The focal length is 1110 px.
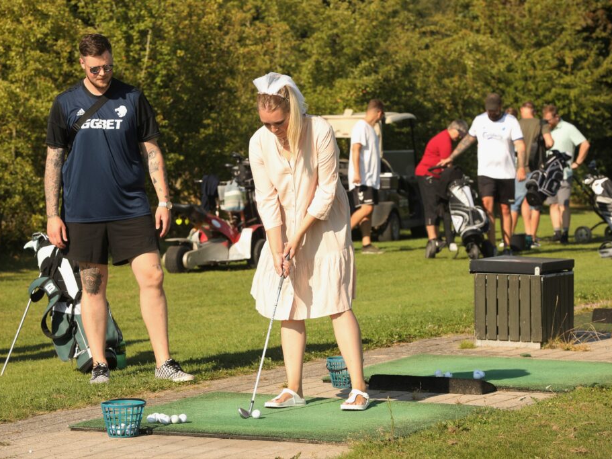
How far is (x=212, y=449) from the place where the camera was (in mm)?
5782

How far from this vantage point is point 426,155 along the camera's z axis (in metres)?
17.9

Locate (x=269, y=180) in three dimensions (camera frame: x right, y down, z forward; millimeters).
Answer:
(-217, -293, 6651)

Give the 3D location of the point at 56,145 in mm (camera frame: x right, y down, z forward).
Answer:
(-1821, -614, 8149)

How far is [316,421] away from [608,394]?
179cm

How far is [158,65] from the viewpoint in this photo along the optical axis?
24.0 m

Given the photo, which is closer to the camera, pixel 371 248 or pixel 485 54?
pixel 371 248

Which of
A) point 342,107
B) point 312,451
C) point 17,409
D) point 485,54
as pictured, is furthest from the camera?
point 485,54

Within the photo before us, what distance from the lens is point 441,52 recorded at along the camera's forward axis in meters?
37.0

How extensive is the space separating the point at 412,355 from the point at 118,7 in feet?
54.6

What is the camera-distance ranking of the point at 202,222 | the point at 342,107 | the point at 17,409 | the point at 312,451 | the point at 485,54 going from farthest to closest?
the point at 485,54 → the point at 342,107 → the point at 202,222 → the point at 17,409 → the point at 312,451

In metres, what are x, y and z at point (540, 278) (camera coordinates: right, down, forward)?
(1.87, 0.39, 8.84)

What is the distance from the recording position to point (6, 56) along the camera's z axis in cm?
2168

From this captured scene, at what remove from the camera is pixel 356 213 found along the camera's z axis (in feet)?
58.1

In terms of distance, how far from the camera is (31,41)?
840 inches

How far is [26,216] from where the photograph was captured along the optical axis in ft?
69.5

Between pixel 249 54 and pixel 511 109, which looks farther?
pixel 249 54

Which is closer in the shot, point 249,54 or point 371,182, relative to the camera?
point 371,182

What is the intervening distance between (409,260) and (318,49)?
642 inches

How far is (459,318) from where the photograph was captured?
35.8ft

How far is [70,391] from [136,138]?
189cm

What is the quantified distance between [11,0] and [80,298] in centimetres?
1406

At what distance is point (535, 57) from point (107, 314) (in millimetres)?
30636
